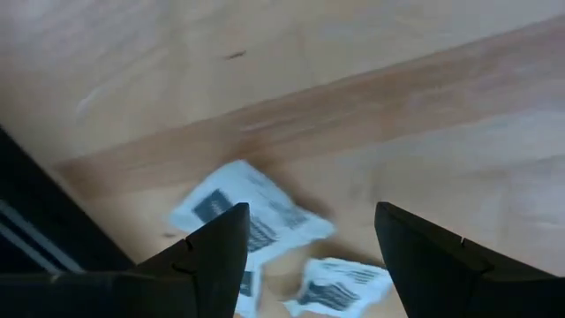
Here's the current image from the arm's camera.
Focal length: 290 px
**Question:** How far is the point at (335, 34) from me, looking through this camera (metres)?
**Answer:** 0.082 m

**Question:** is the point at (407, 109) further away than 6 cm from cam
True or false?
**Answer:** True

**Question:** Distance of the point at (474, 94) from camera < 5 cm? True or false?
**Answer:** False

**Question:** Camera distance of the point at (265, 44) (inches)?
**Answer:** 3.4 in

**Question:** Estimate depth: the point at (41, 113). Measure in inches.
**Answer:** 4.3 in

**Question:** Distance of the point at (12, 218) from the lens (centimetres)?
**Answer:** 12.0 cm

